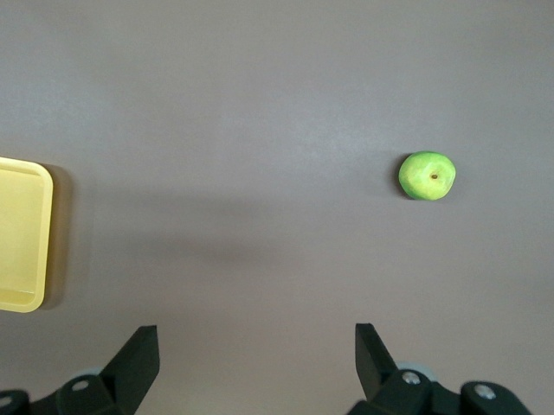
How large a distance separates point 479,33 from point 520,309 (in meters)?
0.494

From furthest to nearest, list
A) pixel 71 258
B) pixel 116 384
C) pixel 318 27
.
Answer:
pixel 71 258
pixel 318 27
pixel 116 384

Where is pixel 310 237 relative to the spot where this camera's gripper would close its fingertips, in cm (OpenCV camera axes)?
(6.6, -0.9, 43.0)

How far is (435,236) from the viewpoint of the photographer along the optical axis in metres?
0.593

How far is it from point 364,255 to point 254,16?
44.6 centimetres

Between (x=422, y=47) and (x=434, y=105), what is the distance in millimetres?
98

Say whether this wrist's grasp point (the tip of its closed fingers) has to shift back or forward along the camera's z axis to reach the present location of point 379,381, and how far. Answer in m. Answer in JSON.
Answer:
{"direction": "back", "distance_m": 0.050}

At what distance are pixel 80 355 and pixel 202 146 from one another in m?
0.457

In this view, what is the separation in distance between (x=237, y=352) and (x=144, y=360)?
53.2cm

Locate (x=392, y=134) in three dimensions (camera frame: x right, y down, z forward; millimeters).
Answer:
(194, -127, 570)

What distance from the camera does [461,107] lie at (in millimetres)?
564

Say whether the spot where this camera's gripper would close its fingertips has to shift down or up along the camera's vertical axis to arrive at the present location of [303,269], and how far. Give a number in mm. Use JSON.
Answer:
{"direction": "down", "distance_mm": 49}

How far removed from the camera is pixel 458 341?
619 millimetres

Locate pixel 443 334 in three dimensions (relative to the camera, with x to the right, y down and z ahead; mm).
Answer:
(305, 233, 617)

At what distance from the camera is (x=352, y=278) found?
60.3cm

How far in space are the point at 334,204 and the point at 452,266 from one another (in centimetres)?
24.3

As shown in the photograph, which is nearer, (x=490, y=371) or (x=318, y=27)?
(x=318, y=27)

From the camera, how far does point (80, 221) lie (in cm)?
58.9

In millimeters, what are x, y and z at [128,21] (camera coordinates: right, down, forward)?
(-248, -309, 546)

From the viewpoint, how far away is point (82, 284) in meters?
0.605

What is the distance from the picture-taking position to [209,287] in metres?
0.605

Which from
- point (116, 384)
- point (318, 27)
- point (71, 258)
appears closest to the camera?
point (116, 384)

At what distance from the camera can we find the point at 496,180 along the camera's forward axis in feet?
1.902

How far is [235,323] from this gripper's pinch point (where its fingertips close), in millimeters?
481

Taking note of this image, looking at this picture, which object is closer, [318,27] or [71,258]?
[318,27]

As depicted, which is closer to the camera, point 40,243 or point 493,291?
point 40,243

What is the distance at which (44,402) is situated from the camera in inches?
4.08
